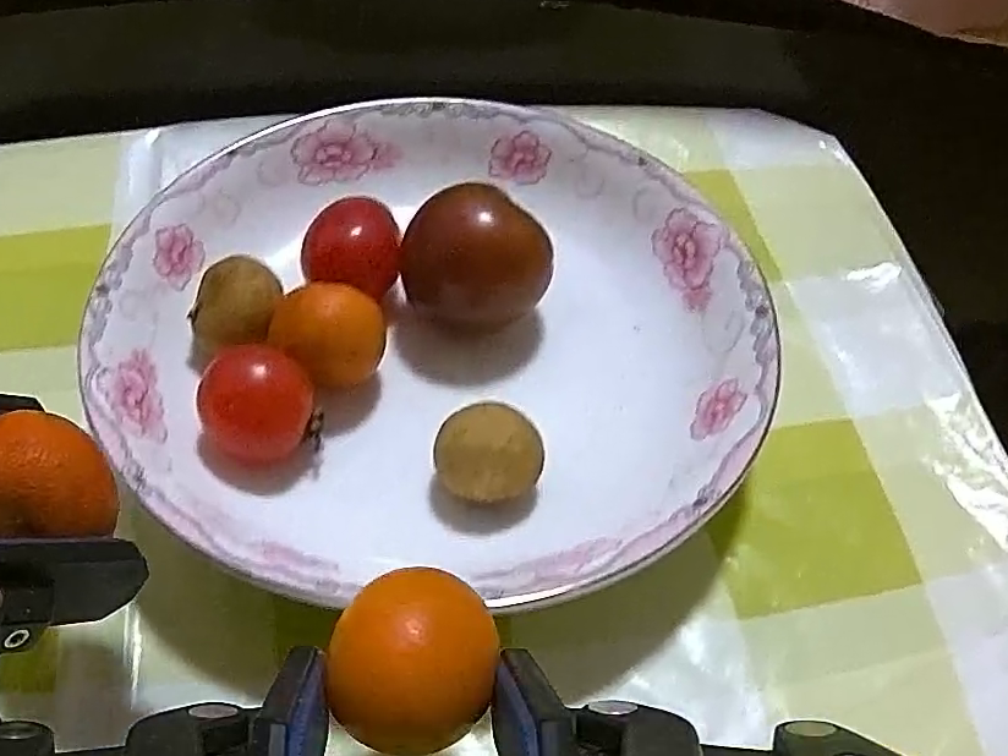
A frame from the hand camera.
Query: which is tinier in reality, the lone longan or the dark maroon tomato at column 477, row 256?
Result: lone longan
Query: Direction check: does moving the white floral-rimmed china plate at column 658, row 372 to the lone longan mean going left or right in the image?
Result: left
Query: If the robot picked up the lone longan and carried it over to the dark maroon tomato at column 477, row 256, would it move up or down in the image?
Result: up
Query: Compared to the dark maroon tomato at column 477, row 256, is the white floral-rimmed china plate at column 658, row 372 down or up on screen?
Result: down
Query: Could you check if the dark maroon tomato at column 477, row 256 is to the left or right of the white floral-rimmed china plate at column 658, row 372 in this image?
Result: left
